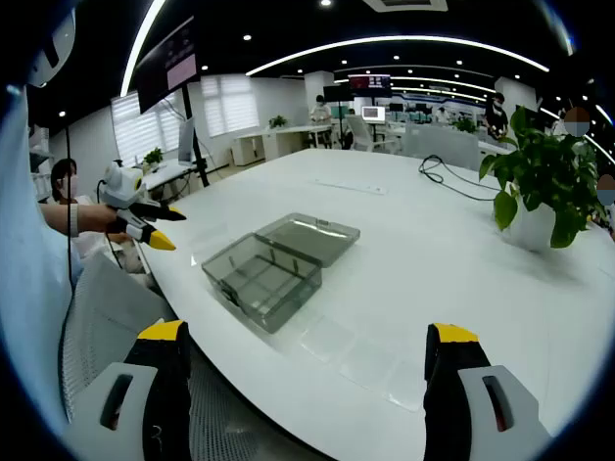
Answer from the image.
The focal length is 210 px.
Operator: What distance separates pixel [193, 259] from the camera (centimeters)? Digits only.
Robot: 39.3
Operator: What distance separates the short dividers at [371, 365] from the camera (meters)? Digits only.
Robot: 0.185
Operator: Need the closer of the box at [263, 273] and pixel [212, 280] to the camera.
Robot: pixel [212, 280]
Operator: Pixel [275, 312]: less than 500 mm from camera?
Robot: Yes
